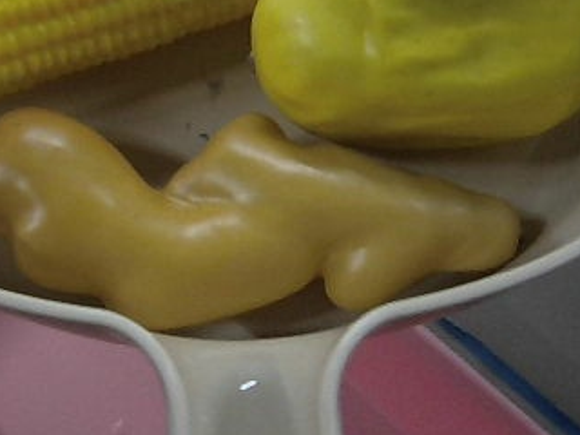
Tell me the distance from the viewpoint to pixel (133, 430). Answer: 17.7 inches.
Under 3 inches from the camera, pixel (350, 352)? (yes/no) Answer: No.
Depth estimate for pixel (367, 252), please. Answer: 7.2 inches.
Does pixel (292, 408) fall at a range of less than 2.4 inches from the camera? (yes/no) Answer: No.
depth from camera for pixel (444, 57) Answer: 7.4 inches.
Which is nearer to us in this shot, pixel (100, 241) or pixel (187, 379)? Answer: Pixel (187, 379).
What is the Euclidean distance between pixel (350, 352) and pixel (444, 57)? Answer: 2.8 inches.
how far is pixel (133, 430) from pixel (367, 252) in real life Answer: 11.9 inches.
